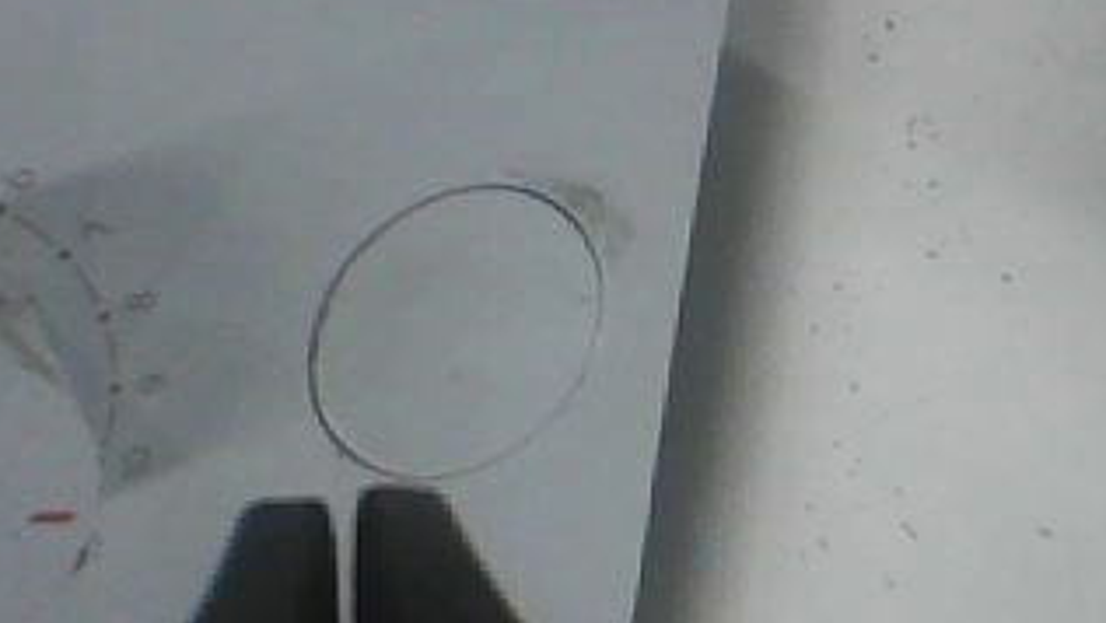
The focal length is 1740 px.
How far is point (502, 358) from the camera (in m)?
0.190
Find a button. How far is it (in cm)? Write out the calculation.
Position in the image: (456, 330)
Edges: (323, 427), (590, 236)
Apparent span = √((590 − 323)² + (427 − 236)²) = 328 px
Real span ≈ 3.5 cm
Depth = focal length × real span ÷ apparent span = 1740 × 3.5 ÷ 328 = 18.6 cm
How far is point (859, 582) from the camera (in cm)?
19.5
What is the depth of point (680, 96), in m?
0.186
